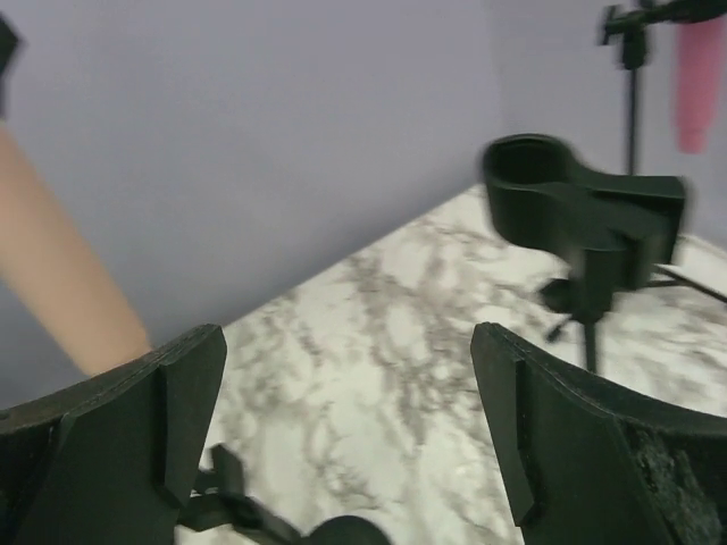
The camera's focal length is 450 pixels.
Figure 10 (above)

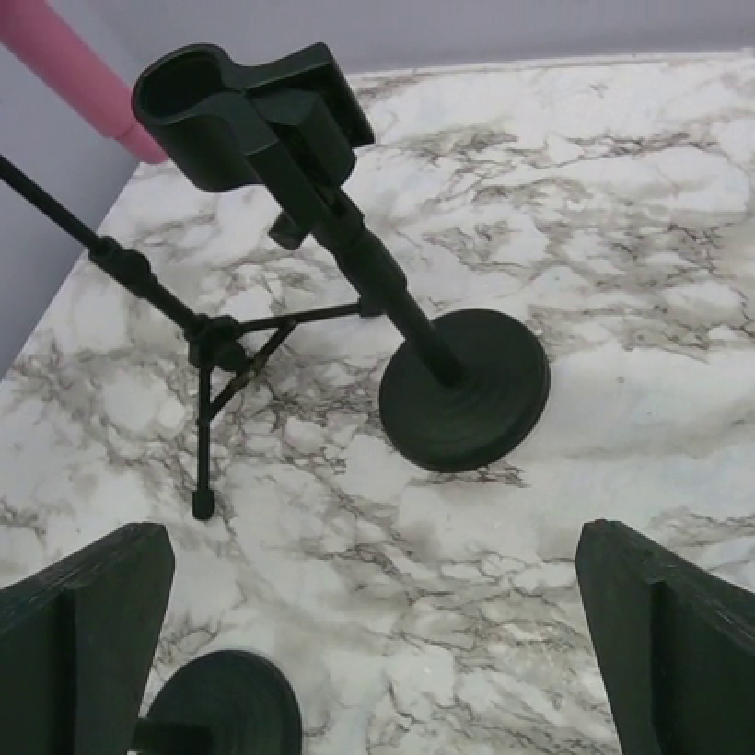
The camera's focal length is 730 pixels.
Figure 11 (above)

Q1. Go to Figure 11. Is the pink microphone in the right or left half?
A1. left

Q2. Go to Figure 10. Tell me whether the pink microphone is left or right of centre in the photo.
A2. right

